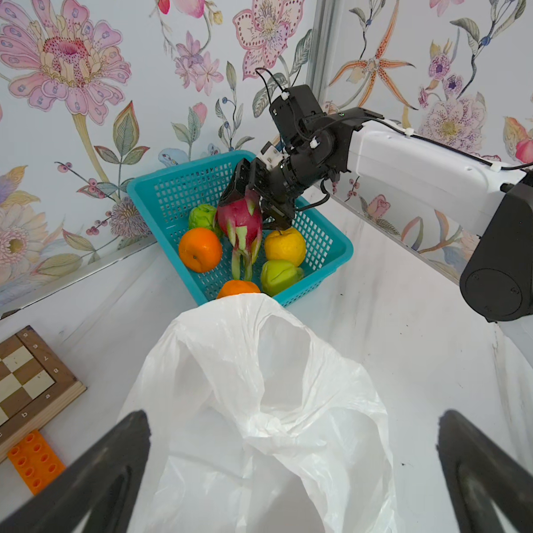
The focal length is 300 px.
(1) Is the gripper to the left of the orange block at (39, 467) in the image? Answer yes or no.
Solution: no
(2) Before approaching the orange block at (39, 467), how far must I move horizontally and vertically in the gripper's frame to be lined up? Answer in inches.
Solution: 11.4 inches left, 10.4 inches down
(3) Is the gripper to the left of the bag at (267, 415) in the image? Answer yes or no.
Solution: no
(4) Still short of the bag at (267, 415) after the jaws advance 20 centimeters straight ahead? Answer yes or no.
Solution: no
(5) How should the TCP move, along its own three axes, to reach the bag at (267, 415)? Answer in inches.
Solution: 0.9 inches left, 6.4 inches down, 5.1 inches forward
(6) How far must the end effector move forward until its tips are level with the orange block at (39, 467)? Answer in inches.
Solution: 5.8 inches
